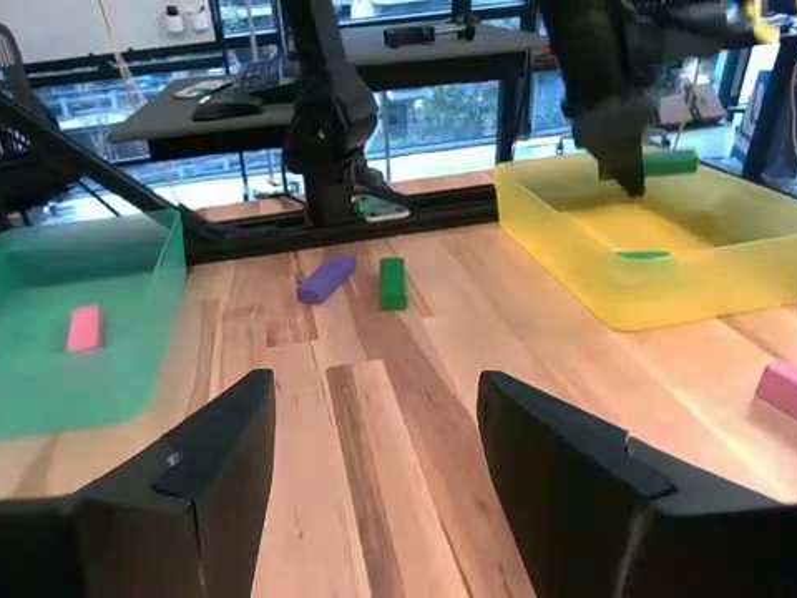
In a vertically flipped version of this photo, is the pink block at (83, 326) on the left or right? left
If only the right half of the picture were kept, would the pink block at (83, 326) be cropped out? yes
